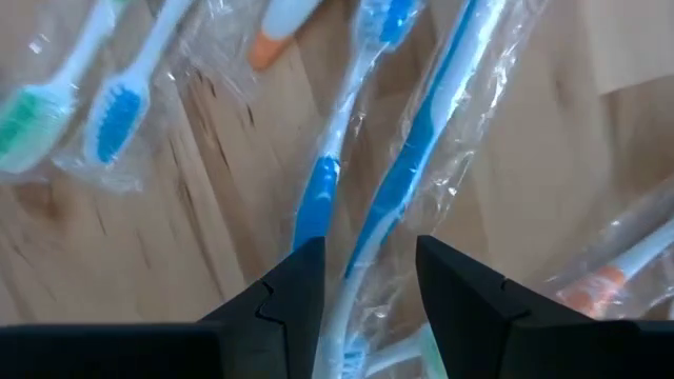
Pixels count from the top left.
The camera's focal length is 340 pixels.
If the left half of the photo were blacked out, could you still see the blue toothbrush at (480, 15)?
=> yes
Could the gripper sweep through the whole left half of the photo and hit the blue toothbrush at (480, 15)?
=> no
